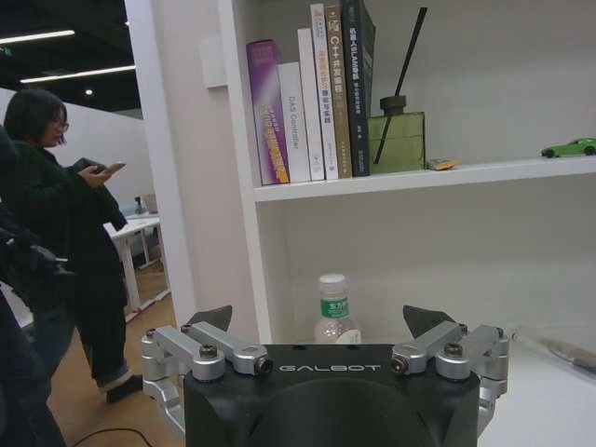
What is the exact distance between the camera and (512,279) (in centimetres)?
71.5

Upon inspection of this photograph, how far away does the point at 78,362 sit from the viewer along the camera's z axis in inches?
92.72

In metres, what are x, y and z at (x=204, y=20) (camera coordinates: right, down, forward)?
(-0.180, -0.395, 0.691)

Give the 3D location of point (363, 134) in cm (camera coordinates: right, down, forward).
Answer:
(9.1, -13.2, 51.5)

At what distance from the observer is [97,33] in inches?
206.79

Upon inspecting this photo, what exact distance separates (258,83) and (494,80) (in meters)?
0.44

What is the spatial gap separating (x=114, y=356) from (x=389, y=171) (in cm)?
187.6

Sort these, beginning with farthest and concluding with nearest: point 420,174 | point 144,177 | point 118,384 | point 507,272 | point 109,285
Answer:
point 144,177 > point 118,384 > point 109,285 > point 507,272 > point 420,174

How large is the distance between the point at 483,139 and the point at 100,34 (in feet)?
20.66

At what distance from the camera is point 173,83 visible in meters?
0.72

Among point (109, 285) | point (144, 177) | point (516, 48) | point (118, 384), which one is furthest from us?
point (144, 177)

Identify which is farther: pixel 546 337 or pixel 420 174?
pixel 546 337

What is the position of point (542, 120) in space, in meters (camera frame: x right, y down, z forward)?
(0.441, -0.195, 0.659)

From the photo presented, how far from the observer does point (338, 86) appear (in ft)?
1.66

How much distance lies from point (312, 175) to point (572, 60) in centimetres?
51.9

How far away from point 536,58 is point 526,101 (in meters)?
0.07

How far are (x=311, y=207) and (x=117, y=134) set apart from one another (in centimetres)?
496.8

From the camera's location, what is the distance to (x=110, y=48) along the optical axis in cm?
537.2

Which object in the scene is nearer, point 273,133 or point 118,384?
point 273,133

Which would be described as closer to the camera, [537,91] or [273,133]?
[273,133]

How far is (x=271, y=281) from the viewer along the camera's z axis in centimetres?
56.5

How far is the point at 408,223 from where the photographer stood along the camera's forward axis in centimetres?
71.4

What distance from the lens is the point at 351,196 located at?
714mm
